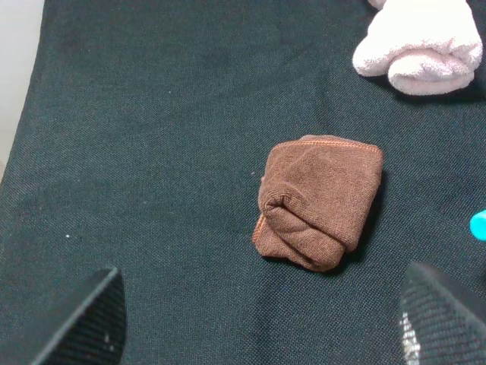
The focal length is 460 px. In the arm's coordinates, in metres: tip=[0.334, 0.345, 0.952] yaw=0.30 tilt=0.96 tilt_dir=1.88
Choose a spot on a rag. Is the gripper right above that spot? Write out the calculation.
Rag: pixel (319, 201)
Going straight down, the gripper lands: below the picture
Offset right in the picture ≈ 0.049 m
Offset up in the picture ≈ 0.140 m
Picture right, in the arm's axes = (cos(yaw), sin(yaw)) = (cos(0.30), sin(0.30)) = (0.955, 0.296)
Picture up, in the arm's axes = (-sin(yaw), cos(yaw)) = (-0.296, 0.955)
Move = offset right × picture right + offset up × picture up = 0.049 × (0.955, 0.296) + 0.140 × (-0.296, 0.955) = (0.005, 0.148) m
Target = tip + move = (0.334, 0.345) + (0.005, 0.148) = (0.339, 0.493) m
Length of the move = √(0.005² + 0.148²) = 0.148 m
Lined up (within 0.02 m)? 0.148 ≥ 0.02, so no
